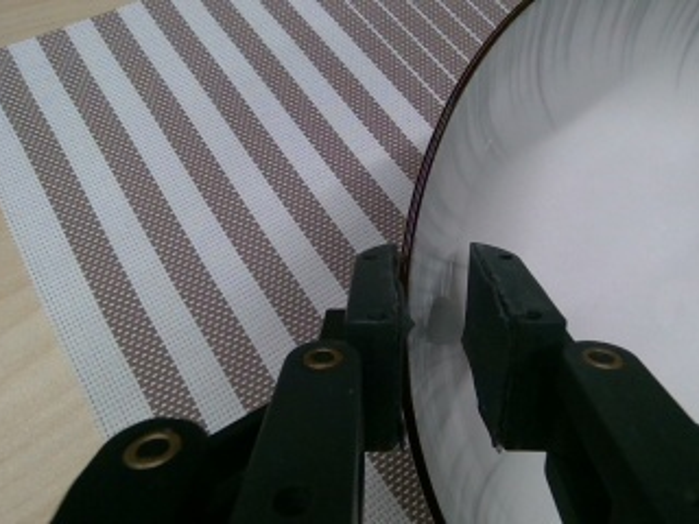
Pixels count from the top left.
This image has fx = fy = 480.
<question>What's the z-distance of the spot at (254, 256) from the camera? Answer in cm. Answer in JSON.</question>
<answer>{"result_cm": 16.8}</answer>
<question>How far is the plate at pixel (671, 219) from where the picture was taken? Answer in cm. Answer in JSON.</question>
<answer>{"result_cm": 14.3}</answer>
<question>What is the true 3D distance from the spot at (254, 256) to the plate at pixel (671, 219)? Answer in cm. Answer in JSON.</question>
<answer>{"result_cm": 13.9}</answer>
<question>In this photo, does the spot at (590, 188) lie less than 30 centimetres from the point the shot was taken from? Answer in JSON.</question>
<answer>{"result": true}</answer>
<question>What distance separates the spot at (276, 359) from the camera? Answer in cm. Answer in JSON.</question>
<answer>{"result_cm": 15.2}</answer>
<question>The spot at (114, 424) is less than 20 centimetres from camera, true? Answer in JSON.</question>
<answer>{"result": true}</answer>
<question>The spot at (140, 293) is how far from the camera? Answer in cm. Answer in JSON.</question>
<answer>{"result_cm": 16.2}</answer>
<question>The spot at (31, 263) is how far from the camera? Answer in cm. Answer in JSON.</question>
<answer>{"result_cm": 16.7}</answer>
